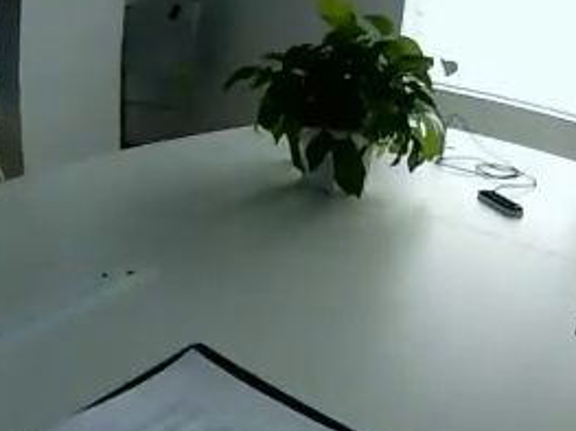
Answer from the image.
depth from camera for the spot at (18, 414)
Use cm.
31.2
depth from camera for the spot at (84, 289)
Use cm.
50.4
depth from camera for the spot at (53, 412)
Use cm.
32.0
